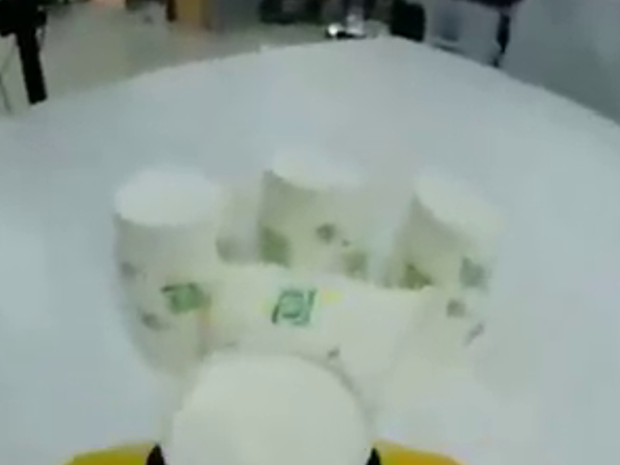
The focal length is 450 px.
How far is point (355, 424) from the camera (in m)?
0.103
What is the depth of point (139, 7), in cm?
480.2
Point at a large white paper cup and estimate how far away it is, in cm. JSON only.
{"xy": [313, 195], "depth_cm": 20.1}
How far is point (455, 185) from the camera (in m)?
0.204
